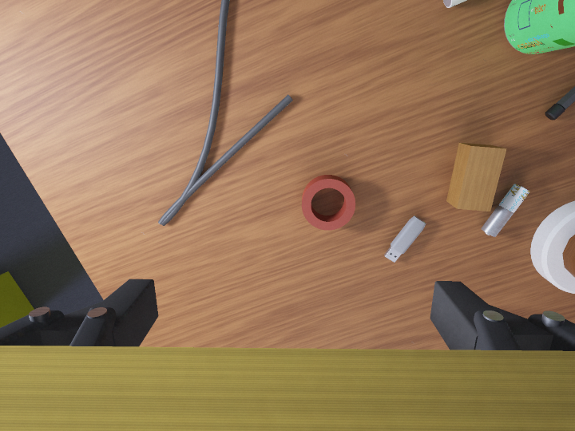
[INFO] the USB stick seen at column 405, row 239 z-depth: 342 mm.
[INFO] the block seen at column 475, row 176 depth (from camera): 305 mm.
[INFO] d(the USB stick seen at column 405, row 239, the block seen at column 475, row 176): 82 mm.
[INFO] distance from camera to the battery seen at column 505, row 210: 324 mm.
[INFO] the surface at column 422, row 284 depth (from camera): 366 mm.
[INFO] the surface at column 268, row 344 z-depth: 399 mm.
[INFO] the surface at column 503, row 29 range from camera: 292 mm.
